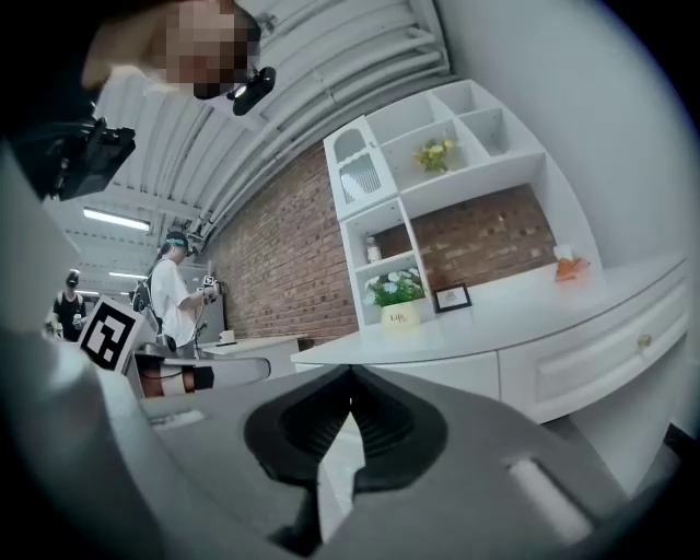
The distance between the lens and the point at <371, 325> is 0.689 m.
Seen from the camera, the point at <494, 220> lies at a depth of 0.684 m.
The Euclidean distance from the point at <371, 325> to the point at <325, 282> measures 0.577 m.
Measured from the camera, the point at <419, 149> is 0.688 m away.
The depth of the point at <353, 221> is 0.751 m.
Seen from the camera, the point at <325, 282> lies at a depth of 1.167 m.
